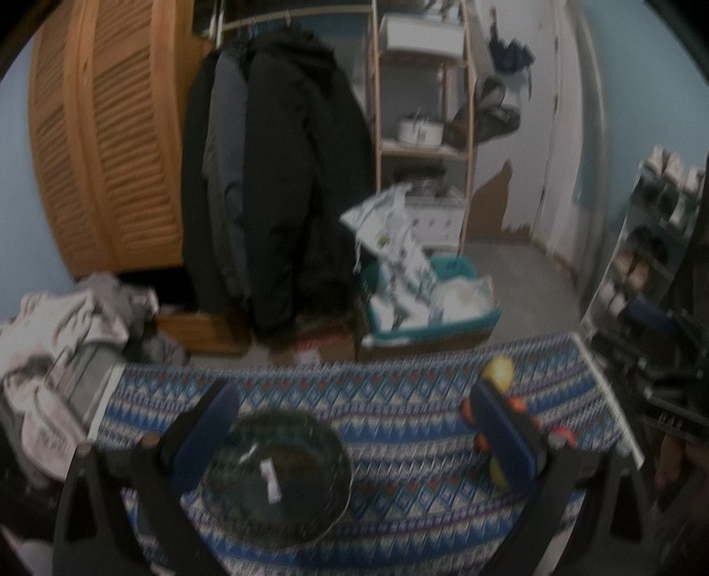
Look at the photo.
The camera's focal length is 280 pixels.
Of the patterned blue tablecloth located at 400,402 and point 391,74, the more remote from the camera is point 391,74.
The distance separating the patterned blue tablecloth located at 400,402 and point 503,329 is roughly 0.878 metres.
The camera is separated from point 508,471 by 0.066 metres.
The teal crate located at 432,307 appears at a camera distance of 0.692 metres.
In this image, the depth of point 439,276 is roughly 0.859 metres.
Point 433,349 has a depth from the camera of 0.681 metres.
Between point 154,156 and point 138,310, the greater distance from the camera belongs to point 138,310.
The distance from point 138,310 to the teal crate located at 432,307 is 0.903 metres.
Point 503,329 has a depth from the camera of 1.112 metres.
